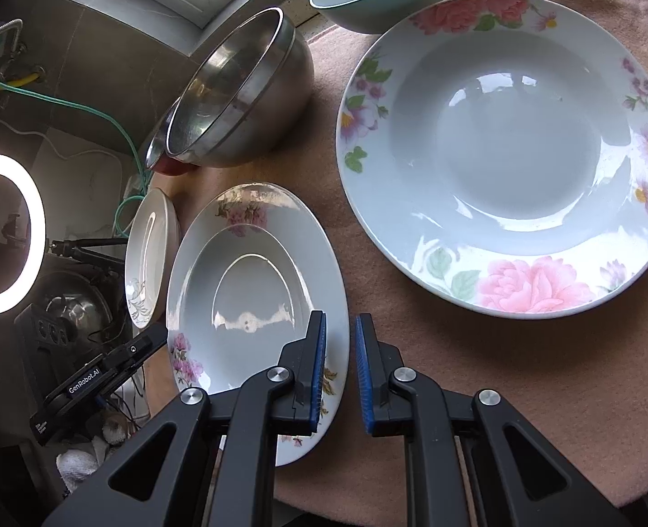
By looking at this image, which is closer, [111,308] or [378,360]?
[378,360]

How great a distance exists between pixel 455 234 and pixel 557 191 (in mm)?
59

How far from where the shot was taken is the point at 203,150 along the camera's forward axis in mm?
180

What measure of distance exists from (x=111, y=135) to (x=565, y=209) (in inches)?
30.77

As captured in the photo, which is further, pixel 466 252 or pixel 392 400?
pixel 466 252

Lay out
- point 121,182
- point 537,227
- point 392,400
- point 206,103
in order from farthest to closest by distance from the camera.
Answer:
1. point 121,182
2. point 206,103
3. point 537,227
4. point 392,400

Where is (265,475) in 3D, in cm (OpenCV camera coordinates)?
(-1.3, 4.5, 4.5)

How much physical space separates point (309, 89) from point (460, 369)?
0.21m

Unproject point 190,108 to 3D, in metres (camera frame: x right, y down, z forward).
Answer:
(-0.142, -0.158, 0.234)

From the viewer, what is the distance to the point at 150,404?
329 millimetres

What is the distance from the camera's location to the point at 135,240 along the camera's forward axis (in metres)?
0.37

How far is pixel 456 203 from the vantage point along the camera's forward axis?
0.12 metres

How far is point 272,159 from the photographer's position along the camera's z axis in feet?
0.72

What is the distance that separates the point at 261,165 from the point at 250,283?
0.10 meters

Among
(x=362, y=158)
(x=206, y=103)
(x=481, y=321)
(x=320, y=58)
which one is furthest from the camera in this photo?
(x=206, y=103)

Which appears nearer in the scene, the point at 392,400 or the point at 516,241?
the point at 392,400

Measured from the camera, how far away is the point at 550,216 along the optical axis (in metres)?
0.10

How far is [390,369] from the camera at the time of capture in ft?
0.28

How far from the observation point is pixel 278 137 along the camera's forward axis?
0.20 meters

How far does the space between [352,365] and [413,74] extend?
176mm

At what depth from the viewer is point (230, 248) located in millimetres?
212

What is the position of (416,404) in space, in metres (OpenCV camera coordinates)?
(0.025, 0.038, 0.066)

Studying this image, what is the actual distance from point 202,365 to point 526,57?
32.5 cm
